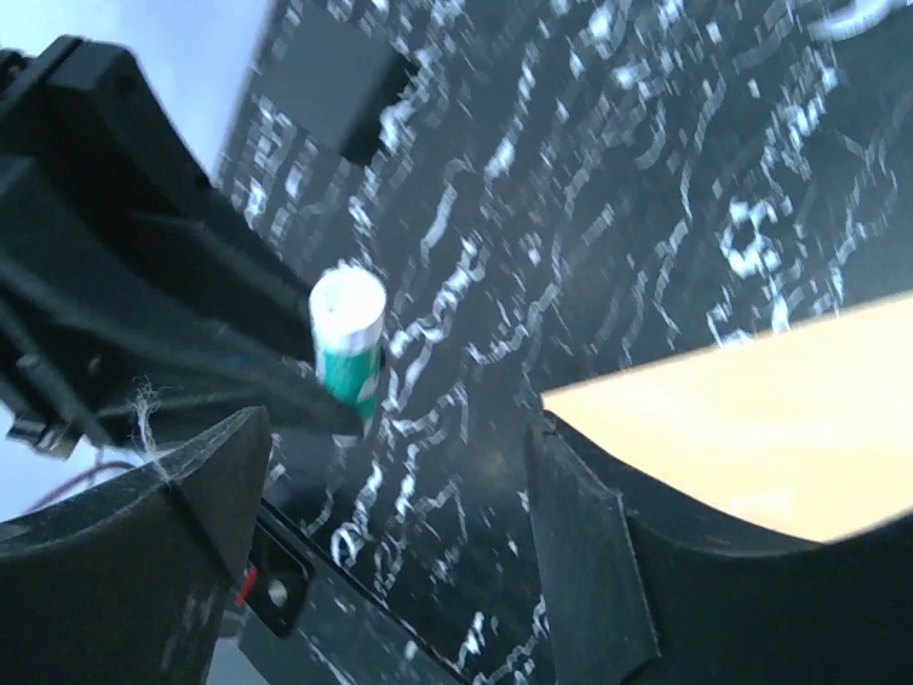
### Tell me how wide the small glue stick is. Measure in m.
About 0.019 meters.

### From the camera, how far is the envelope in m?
About 0.308 meters.

